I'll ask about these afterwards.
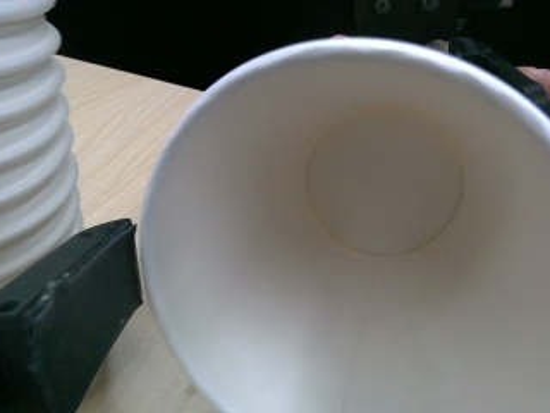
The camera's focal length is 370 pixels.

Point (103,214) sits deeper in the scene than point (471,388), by 22.6 cm.
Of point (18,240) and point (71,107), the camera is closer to point (18,240).
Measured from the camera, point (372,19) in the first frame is 15.9 cm away.
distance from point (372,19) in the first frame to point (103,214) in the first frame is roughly 23.6 cm
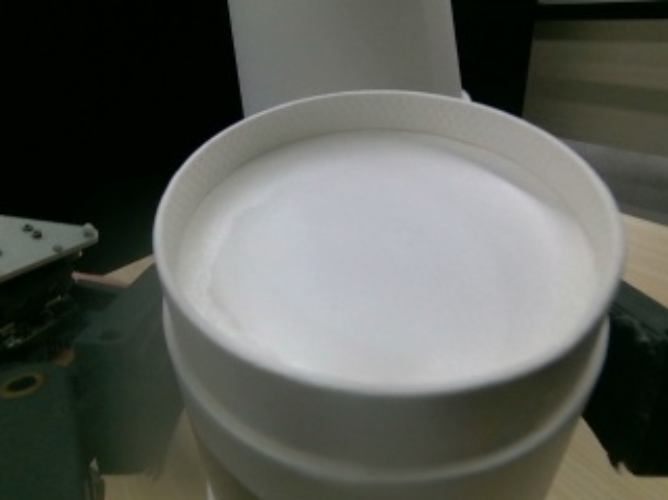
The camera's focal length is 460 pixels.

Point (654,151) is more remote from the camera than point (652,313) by 133.3 cm.
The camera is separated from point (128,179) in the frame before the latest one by 33.3 cm.
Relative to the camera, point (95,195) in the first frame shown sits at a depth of 30.9 cm.
